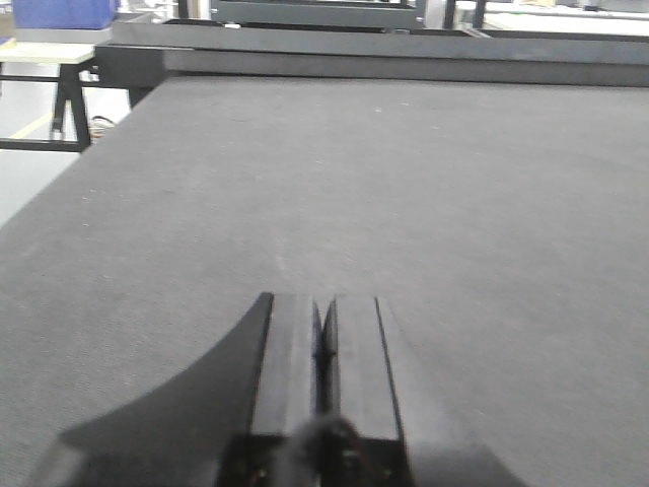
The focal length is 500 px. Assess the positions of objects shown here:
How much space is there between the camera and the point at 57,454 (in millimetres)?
57

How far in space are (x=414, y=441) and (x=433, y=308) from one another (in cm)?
27.6

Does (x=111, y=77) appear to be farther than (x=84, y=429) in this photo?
Yes

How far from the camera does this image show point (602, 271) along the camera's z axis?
1.285 feet

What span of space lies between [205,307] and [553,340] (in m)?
0.22

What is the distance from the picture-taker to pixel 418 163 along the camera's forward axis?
572 millimetres

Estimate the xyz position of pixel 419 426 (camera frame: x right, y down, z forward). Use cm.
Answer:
(1.6, 3.1, 7.5)

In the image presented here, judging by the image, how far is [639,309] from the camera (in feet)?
1.12

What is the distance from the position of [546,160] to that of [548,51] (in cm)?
50.6

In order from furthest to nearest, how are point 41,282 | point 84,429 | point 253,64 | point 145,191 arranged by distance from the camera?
point 253,64 > point 145,191 > point 41,282 > point 84,429

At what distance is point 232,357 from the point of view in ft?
0.29

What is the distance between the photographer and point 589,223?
0.47 metres

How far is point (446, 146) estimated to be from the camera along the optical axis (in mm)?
621

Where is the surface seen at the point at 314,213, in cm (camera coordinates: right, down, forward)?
(0.2, -0.7, 45.3)

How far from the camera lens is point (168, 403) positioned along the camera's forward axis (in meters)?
0.07

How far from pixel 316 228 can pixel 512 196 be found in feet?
0.68

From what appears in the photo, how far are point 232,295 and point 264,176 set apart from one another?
22.1 centimetres

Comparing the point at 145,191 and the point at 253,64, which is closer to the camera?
the point at 145,191

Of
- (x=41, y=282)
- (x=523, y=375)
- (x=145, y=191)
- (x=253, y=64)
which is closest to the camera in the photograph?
(x=523, y=375)

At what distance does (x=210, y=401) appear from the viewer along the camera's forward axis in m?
0.07

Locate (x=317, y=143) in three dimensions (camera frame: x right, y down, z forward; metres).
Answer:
(0.006, -0.099, 0.637)

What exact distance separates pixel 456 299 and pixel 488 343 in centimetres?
4.5

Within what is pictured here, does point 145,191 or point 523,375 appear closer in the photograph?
point 523,375
